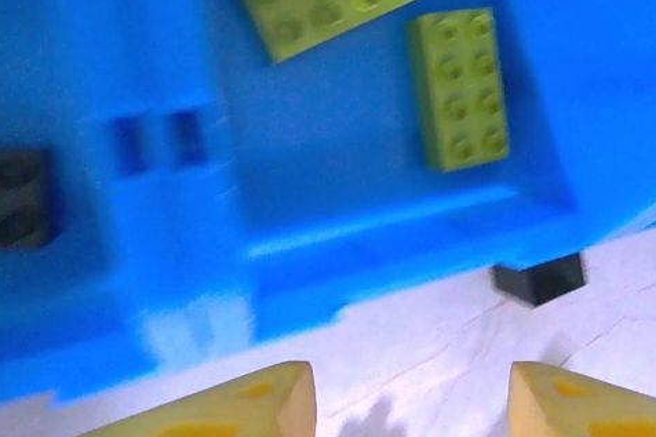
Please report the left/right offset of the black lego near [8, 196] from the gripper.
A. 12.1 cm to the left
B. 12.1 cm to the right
A. 12.1 cm to the left
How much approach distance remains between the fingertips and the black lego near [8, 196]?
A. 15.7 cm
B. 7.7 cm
B. 7.7 cm
